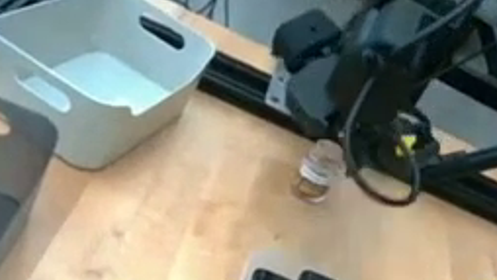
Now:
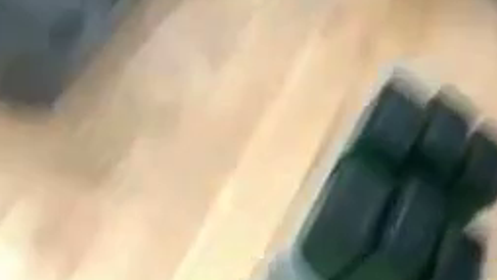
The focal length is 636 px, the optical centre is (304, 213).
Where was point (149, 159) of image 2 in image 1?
out of view
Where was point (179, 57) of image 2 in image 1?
out of view
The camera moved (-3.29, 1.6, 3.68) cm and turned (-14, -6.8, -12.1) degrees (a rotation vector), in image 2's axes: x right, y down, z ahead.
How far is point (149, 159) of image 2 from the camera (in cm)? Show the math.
Match in image 1: out of view, so can't triangulate
Depth ≈ 39.5 cm
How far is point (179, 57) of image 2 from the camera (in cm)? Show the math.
Match in image 1: out of view, so can't triangulate
Depth ≈ 44.1 cm
